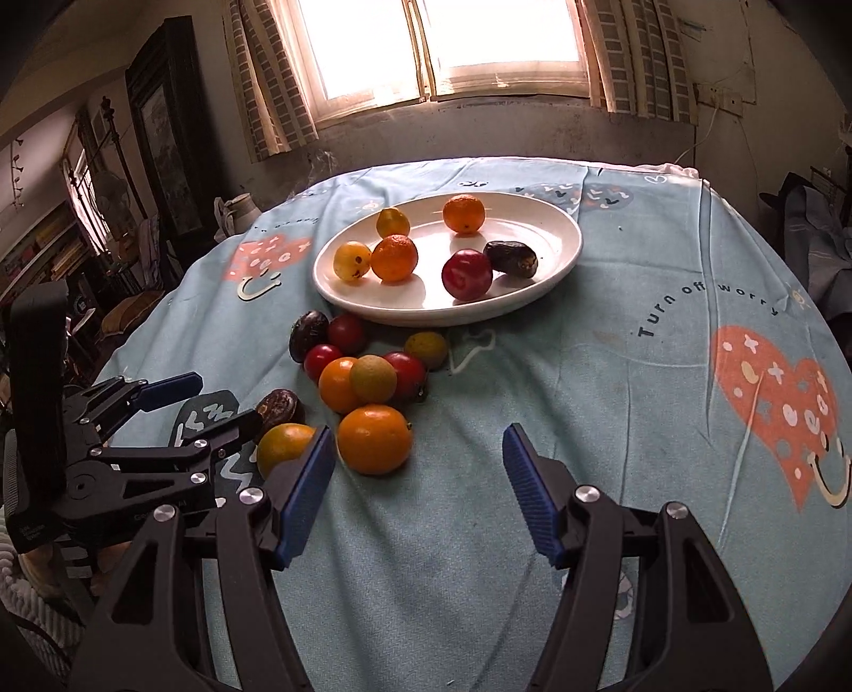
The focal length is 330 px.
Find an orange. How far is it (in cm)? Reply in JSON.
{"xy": [374, 438], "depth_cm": 15.5}
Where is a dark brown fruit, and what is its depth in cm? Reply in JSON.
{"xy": [513, 258], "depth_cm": 23.5}
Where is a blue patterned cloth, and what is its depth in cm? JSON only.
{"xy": [679, 368], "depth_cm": 16.3}
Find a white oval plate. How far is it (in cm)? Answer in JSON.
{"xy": [513, 209], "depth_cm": 34.5}
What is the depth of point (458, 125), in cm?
92.3
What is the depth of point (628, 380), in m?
0.171
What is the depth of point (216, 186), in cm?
126.7
